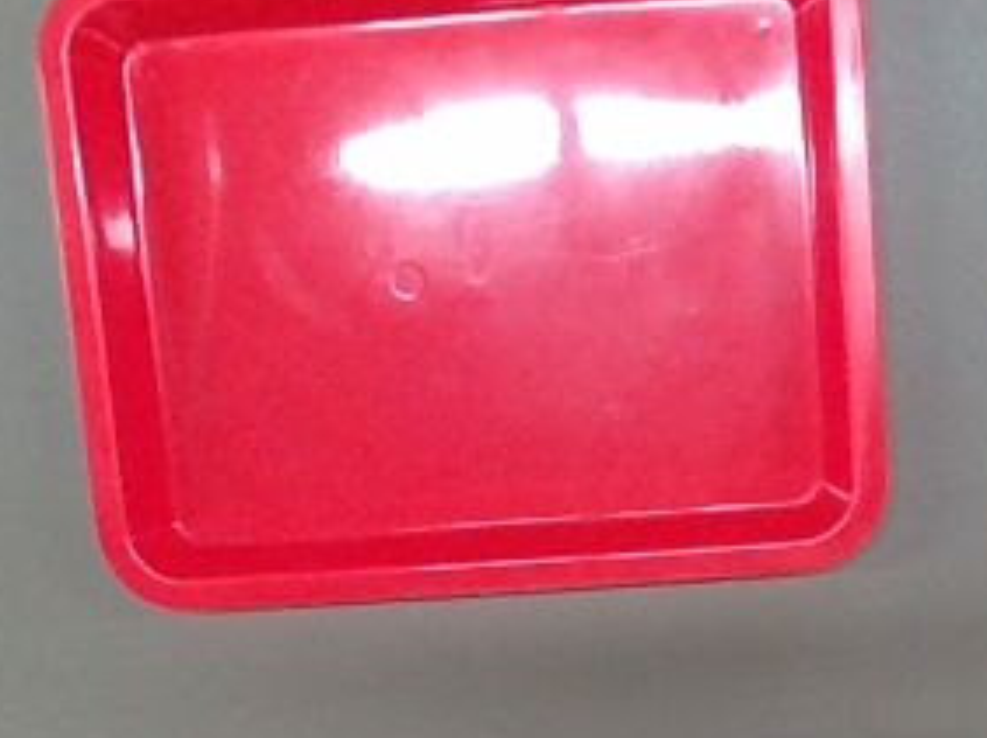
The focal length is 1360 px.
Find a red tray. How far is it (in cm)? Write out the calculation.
Position in the image: (474, 239)
Endpoints: (66, 293), (869, 235)
Size in the image = √((869 - 66)² + (293 - 235)²) = 805 px
Physical size ≈ 33.0 cm
Distance = focal length · physical size / size in the image = 1360 · 33.0 / 805 = 55.8 cm
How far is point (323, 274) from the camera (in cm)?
58.5
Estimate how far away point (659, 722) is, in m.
0.617
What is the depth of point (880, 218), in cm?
57.8
